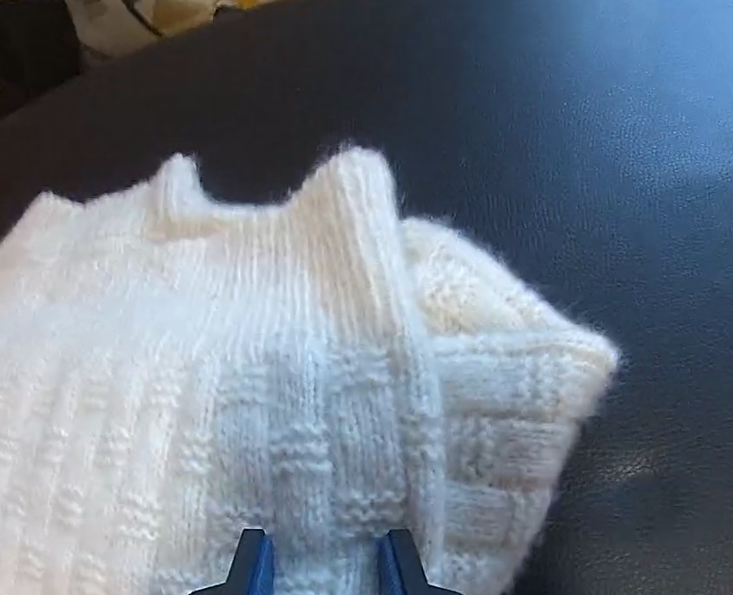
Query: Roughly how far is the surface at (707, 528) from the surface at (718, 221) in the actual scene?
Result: 11 cm
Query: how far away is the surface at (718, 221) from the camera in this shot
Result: 17 cm
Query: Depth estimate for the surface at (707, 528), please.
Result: 12 cm
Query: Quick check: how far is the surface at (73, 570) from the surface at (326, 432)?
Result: 9 cm
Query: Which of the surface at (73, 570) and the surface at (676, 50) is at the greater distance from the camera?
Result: The surface at (676, 50)
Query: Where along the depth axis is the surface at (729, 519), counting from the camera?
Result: 12 cm
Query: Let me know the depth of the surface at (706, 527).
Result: 12 cm
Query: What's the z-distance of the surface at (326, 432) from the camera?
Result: 14 cm
